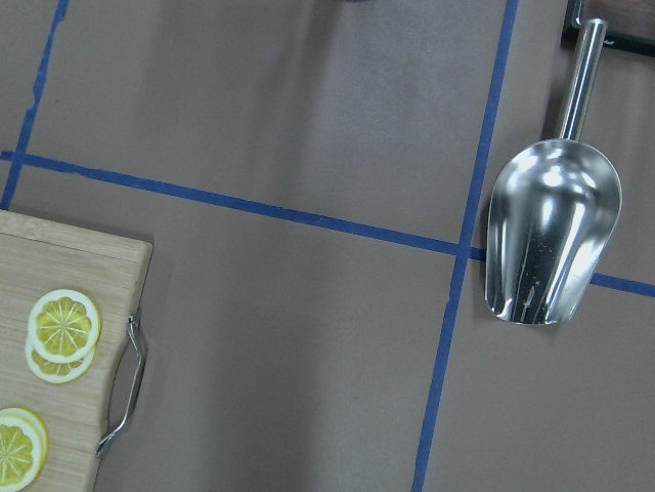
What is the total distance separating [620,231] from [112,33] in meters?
0.479

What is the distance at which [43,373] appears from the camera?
383mm

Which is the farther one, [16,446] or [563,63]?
[563,63]

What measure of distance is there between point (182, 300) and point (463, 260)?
24.1 cm

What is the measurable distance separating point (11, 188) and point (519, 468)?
19.48 inches

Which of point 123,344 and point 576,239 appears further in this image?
point 123,344

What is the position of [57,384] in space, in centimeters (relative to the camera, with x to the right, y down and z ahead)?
(-22.0, 11.4, 38.4)

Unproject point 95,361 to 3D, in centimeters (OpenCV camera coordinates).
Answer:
(-18.9, 9.5, 38.4)

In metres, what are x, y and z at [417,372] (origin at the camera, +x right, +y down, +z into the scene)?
(0.073, 0.106, 0.393)

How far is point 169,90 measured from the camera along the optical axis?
1.383 ft

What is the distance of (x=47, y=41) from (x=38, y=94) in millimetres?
51

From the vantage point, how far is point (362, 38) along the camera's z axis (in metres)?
0.420

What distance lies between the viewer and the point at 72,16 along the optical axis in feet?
1.416

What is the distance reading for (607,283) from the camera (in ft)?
1.291

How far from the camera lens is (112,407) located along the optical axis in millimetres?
395

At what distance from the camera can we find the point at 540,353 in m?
0.391

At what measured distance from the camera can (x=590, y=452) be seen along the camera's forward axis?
0.383 metres

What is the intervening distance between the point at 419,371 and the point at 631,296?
0.615ft

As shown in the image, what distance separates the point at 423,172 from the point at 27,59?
1.221 feet

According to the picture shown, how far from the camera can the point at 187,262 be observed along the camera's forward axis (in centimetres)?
40.7

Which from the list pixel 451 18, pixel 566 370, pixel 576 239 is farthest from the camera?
pixel 451 18

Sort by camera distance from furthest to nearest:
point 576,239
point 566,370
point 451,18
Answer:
point 451,18
point 566,370
point 576,239
